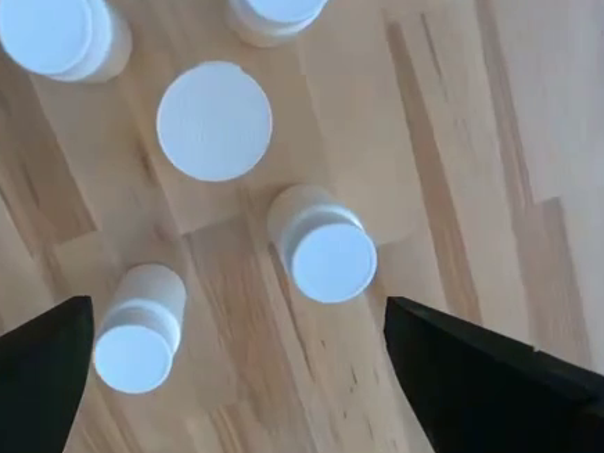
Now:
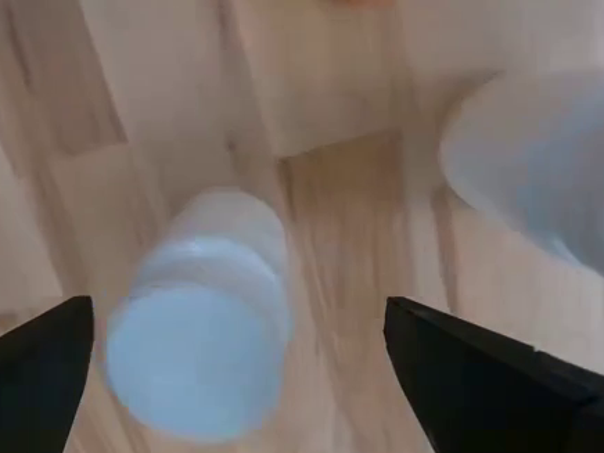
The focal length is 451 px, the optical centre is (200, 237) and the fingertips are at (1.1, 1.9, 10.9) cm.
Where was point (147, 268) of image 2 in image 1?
[107, 313]
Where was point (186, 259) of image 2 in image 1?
[124, 309]
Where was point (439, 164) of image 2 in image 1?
[268, 230]
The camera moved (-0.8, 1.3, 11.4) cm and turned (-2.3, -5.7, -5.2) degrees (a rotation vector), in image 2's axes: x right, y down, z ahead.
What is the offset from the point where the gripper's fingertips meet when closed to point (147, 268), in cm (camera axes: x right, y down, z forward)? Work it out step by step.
In image 1: (107, 313)
Lens distortion: too large to triangulate
Depth ≈ 9.8 cm
Right of the camera = (x - centre x) × depth / focal length = (147 - 200) × 9.8 / 451 = -1.2 cm
Down from the camera = (y - centre y) × depth / focal length = (268 - 237) × 9.8 / 451 = 0.7 cm
From the fingertips = (right, down, depth) - fingertips = (-1.2, 0.7, 9.8) - (1.1, 1.9, 10.9) = (-2.3, -1.2, -1.1) cm
If I closed now, would that point be between the fingertips? maybe
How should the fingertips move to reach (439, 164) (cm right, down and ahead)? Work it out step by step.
In image 1: (268, 230)
Lens distortion: small
Without the rotation = (268, 230) rotated by (2.3, 5.7, 5.2) degrees = (316, 220)
Disparity in x = 316 - 439 = -123 px
Pixels from centre = 316 - 200 = 116 px
Depth = (focal length × move right - pixels from centre × move ahead) / disparity = (451 × (-0.8) - 116 × 11.4) / (-123) = (-360.8 - 1322.4) / (-123) = -1683.2 / (-123) = 13.7 cm
Right of the camera = (x - centre x) × depth / focal length = (439 - 200) × 13.7 / 451 = 7.3 cm
Down from the camera = (y - centre y) × depth / focal length = (164 - 237) × 13.7 / 451 = -2.2 cm
From the fingertips = (right, down, depth) - fingertips = (7.3, -2.2, 13.7) - (1.1, 1.9, 10.9) = (6.2, -4.1, 2.8) cm
If I closed now, would that point be between the fingertips? no
